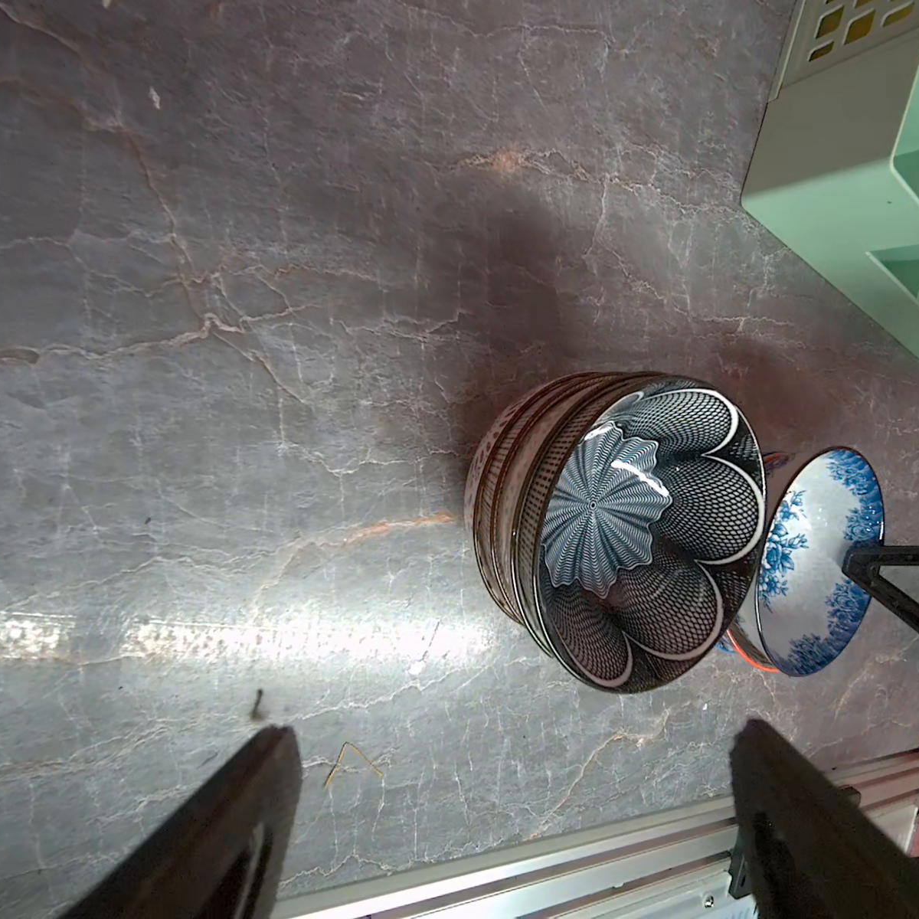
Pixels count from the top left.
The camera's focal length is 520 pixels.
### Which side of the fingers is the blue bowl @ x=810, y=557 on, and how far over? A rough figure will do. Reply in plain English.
Just about 188 millimetres right.

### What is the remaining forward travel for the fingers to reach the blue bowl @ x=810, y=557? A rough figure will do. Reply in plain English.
Around 200 millimetres to go.

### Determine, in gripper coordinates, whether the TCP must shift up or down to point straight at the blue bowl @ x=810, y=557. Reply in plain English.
Shift down.

